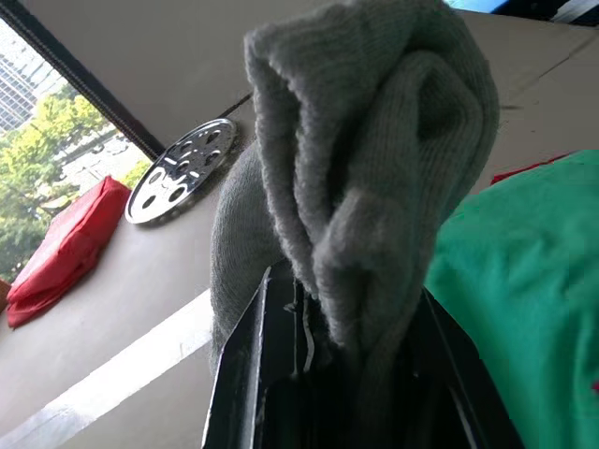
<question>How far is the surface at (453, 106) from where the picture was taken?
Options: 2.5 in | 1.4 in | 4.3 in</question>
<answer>2.5 in</answer>
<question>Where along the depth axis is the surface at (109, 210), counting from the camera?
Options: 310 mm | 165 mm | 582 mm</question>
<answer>582 mm</answer>
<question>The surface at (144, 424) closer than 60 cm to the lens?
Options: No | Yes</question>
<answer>Yes</answer>
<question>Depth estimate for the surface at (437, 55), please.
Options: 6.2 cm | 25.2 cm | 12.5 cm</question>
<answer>6.2 cm</answer>
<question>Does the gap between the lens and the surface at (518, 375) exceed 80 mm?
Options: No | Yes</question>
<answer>Yes</answer>
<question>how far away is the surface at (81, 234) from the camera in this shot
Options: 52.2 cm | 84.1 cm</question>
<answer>52.2 cm</answer>
